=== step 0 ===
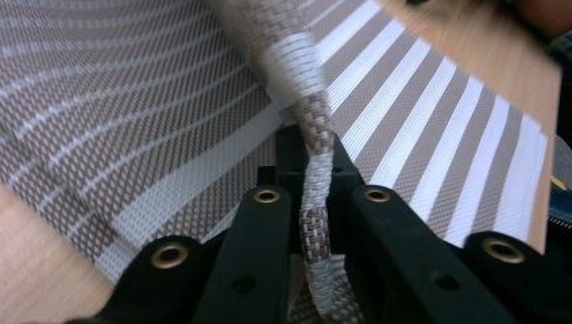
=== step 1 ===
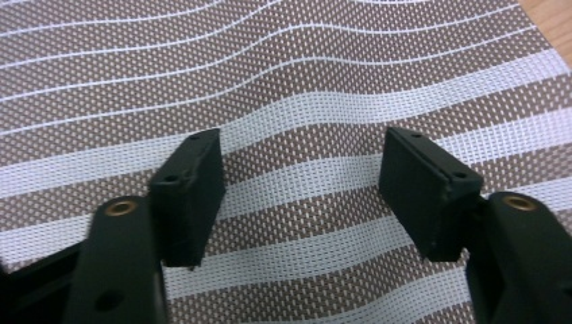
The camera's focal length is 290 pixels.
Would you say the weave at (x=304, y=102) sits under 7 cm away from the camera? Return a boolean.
false
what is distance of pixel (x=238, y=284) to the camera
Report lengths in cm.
10.2 cm
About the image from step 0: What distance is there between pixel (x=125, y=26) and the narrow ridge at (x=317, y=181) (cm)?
11.8 cm
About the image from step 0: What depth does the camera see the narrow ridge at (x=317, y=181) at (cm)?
8.5 cm
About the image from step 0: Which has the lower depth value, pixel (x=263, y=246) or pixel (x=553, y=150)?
pixel (x=263, y=246)
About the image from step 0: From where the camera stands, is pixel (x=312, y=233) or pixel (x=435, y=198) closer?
pixel (x=312, y=233)
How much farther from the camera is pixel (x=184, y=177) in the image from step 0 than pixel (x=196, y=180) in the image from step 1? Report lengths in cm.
2.4 cm
